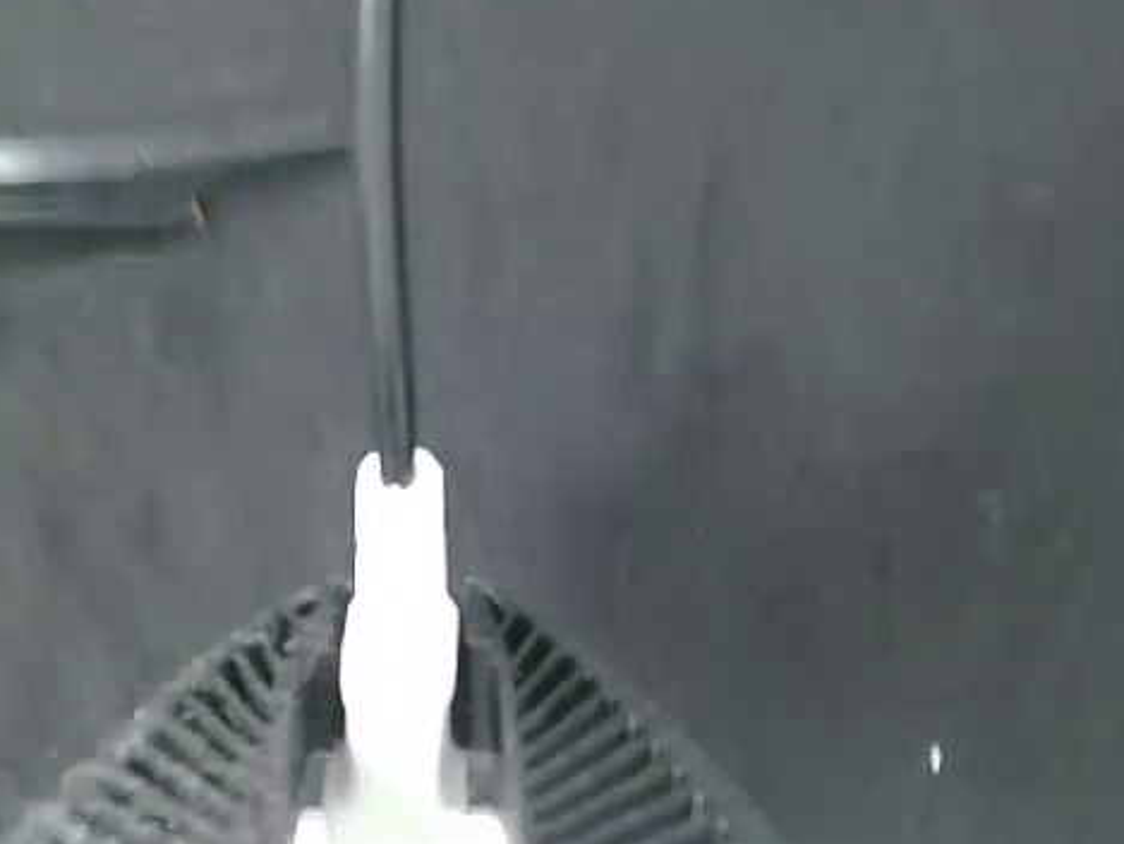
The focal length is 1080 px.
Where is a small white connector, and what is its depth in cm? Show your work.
Position in the image: (387, 790)
Edges: (341, 658), (453, 669)
Apparent size = sqrt((453 - 341)^2 + (669 - 658)^2) = 113 px
Actual size ≈ 1.2 cm
Depth = focal length * actual size / apparent size = 1080 * 1.2 / 113 = 11.5 cm
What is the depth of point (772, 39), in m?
0.165
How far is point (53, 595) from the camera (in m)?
0.170
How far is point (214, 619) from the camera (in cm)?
16.7
